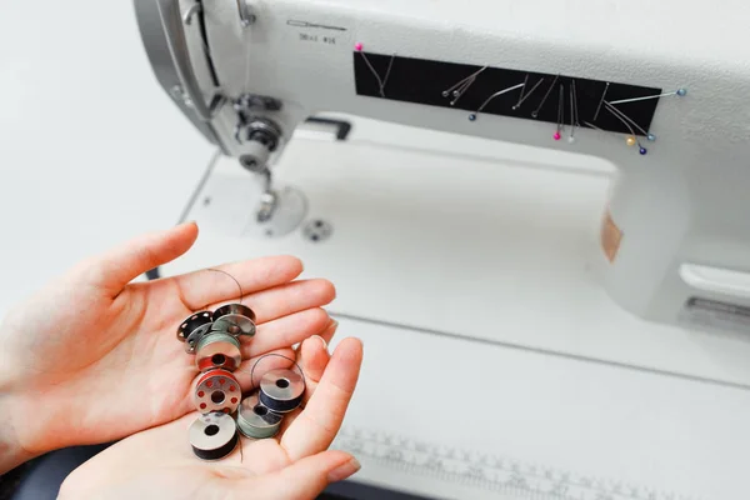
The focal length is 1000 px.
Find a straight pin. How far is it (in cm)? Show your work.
Position in the image: (654, 96)
Edges: (610, 103), (686, 91)
Size in pixels = √((686 − 610)² + (103 − 91)²) = 77 px
True size ≈ 3.3 cm
Distance from the camera = focal length × true size ÷ size in pixels = 1000 × 3.3 ÷ 77 = 42.9 cm
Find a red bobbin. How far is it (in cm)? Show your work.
Position in the image: (216, 391)
Edges: (193, 394), (241, 390)
Size in pixels = √((241 − 193)² + (394 − 390)²) = 48 px
True size ≈ 2.2 cm
Distance from the camera = focal length × true size ÷ size in pixels = 1000 × 2.2 ÷ 48 = 45.8 cm
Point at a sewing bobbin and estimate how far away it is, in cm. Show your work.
Position in the image: (214, 436)
Edges: (193, 448), (235, 423)
Size in pixels = √((235 − 193)² + (448 − 423)²) = 49 px
True size ≈ 2.1 cm
Distance from the camera = focal length × true size ÷ size in pixels = 1000 × 2.1 ÷ 49 = 42.9 cm
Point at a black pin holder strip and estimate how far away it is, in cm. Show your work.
Position in the image: (499, 79)
Edges: (354, 71), (654, 111)
Size in pixels = √((654 − 354)² + (111 − 71)²) = 303 px
True size ≈ 13.6 cm
Distance from the camera = focal length × true size ÷ size in pixels = 1000 × 13.6 ÷ 303 = 44.9 cm
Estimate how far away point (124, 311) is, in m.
0.460
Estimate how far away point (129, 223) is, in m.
0.587
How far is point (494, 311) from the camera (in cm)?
53.5
